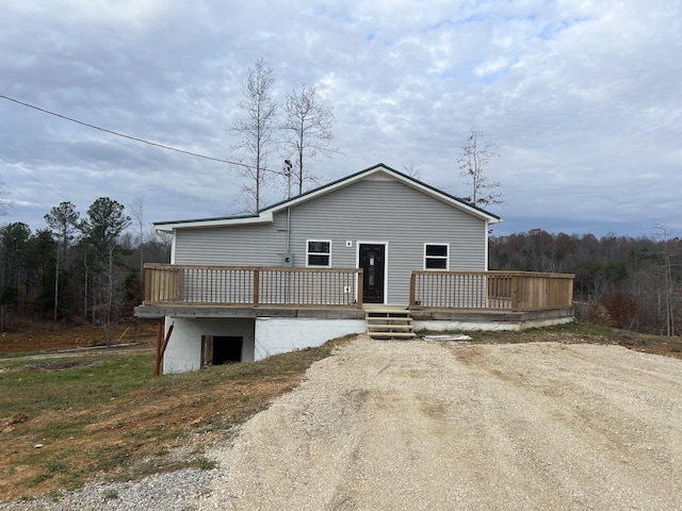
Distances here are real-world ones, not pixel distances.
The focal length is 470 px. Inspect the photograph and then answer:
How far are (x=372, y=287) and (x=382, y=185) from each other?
10.1ft

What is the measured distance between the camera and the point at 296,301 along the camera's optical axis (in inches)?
487

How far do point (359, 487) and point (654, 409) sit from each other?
14.1 feet

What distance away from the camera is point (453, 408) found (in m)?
5.91

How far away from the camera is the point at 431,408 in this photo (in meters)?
5.91

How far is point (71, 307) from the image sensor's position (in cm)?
5016

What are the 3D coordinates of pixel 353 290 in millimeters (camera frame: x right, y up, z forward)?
(305, -863, 11828)

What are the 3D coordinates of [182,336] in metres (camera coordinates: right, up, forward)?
(-4.35, -2.24, 13.04)

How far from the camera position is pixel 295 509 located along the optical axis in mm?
3518

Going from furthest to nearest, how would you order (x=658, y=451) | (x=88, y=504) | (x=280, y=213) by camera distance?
(x=280, y=213) → (x=658, y=451) → (x=88, y=504)

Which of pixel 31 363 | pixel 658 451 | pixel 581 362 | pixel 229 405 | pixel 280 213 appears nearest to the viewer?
pixel 658 451

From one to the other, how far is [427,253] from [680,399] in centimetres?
826

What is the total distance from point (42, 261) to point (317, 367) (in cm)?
5325

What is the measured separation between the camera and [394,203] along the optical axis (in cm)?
1423

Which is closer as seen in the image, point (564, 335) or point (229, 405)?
point (229, 405)

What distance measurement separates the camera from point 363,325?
11.3m

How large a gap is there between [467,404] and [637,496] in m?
2.48

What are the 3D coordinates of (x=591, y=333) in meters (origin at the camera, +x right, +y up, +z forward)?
(6.55, -2.04, 12.38)

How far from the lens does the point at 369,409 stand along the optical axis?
5.89m

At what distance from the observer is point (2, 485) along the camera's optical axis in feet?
14.0

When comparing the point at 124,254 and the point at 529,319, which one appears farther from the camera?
the point at 124,254

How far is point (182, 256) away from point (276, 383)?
7.49m

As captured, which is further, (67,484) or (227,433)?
(227,433)
